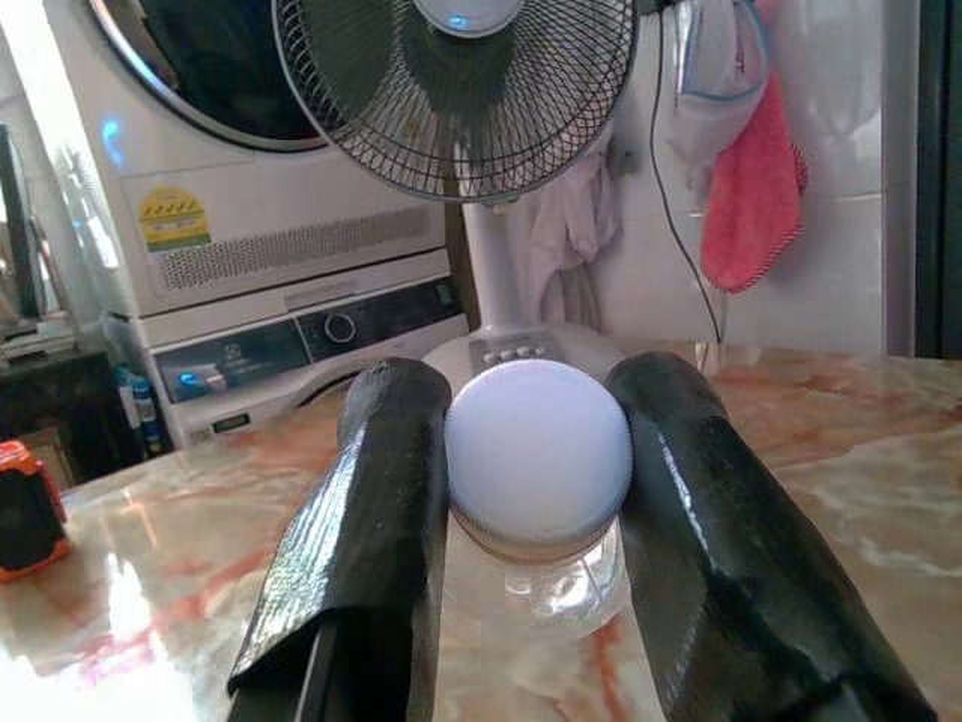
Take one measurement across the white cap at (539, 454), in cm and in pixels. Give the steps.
Actual size ≈ 2.9 cm
Opposite edges: (530, 360), (549, 557)
Size in pixels = √((549 − 530)² + (557 − 360)²) = 198 px
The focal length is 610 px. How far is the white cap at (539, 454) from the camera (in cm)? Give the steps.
Distance = focal length × actual size / size in pixels = 610 × 2.9 / 198 = 8.9 cm
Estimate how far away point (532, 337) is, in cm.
69.6
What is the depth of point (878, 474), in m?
0.43
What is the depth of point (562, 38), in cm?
54.7
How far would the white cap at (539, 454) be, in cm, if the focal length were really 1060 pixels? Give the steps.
Distance = focal length × actual size / size in pixels = 1060 × 2.9 / 198 = 15.5 cm
